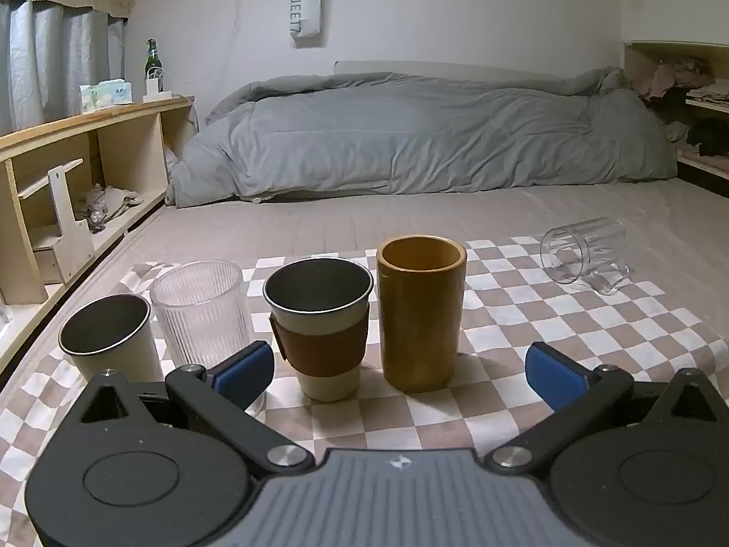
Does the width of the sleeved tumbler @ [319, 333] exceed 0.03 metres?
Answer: Yes.
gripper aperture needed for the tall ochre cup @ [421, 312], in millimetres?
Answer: ~66 millimetres.
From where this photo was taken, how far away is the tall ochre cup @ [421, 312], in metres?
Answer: ~0.28 metres.
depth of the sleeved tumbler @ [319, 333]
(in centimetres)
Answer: ~26 centimetres.
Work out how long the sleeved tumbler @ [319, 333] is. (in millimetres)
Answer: ~115 millimetres.
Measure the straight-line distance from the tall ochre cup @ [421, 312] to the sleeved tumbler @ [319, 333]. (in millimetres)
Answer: ~77 millimetres.
